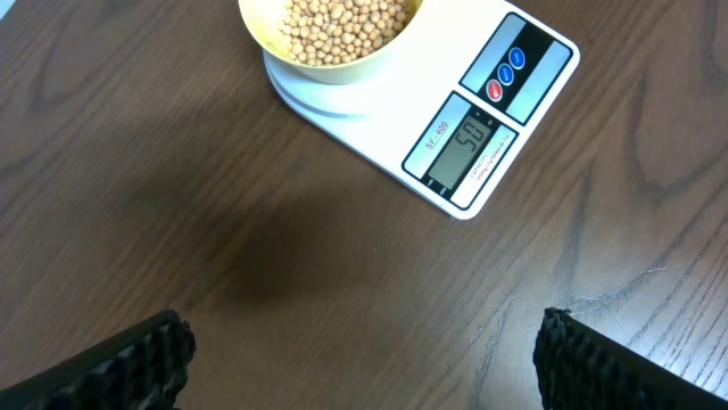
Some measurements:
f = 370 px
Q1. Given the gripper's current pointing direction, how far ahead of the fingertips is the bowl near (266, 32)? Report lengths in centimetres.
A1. About 18.9 centimetres

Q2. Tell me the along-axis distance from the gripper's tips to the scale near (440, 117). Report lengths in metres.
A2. About 0.189 metres

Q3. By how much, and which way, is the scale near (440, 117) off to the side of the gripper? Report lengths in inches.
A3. 2.1 inches to the right

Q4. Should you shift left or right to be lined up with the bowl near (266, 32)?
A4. Left

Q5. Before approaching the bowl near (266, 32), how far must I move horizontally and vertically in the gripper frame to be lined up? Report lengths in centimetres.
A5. 6.4 centimetres to the left and 6.8 centimetres up

